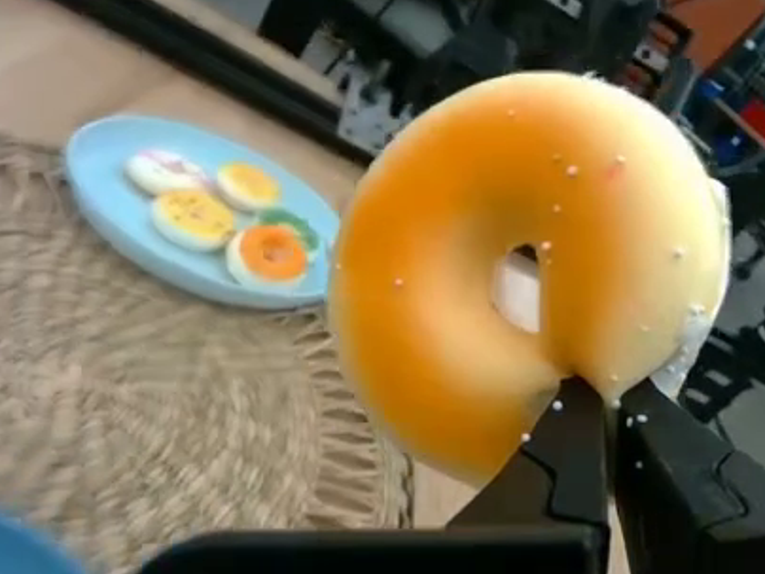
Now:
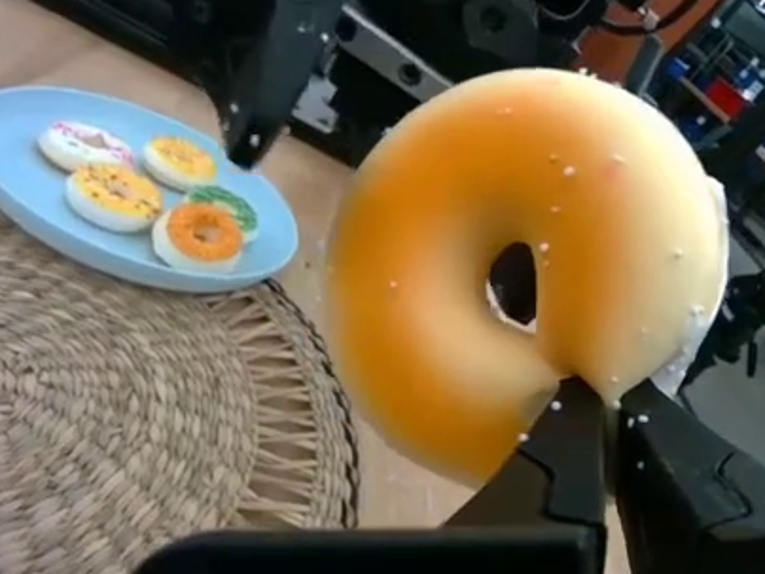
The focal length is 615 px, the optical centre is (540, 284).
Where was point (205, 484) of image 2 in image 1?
[276, 489]
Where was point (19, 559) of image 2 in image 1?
[118, 552]
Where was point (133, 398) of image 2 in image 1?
[211, 407]
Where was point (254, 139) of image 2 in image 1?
moved
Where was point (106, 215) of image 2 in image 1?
[186, 236]
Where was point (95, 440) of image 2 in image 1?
[180, 445]
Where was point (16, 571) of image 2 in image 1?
[116, 563]
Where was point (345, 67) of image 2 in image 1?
moved
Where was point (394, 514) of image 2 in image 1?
hidden
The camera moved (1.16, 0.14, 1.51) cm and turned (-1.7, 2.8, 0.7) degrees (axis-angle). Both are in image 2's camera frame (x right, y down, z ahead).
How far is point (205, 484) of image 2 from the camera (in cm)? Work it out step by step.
Match in image 1: (276, 489)
Lens distortion: small
Corrected for the turn = (276, 489) rotated by (1.7, -2.8, -0.7) degrees = (245, 477)
Disparity in x = 245 - 205 = 40 px
Pixels from centre = 245 - 540 = -295 px
Depth = (focal length × move right - pixels from centre × move ahead) / disparity = (615 × 1.16 - (-295) × 1.51) / 40 = (713.4 - (-445.45)) / 40 = 1158.85 / 40 = 29.0 cm
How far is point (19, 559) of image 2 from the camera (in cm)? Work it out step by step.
Match in image 1: (118, 552)
Lens distortion: small
Corrected for the turn = (118, 552) rotated by (1.7, -2.8, -0.7) degrees = (81, 545)
Disparity in x = 81 - 19 = 62 px
Pixels from centre = 81 - 540 = -459 px
Depth = (focal length × move right - pixels from centre × move ahead) / disparity = (615 × 1.16 - (-459) × 1.51) / 62 = (713.4 - (-693.09)) / 62 = 1406.49 / 62 = 22.7 cm
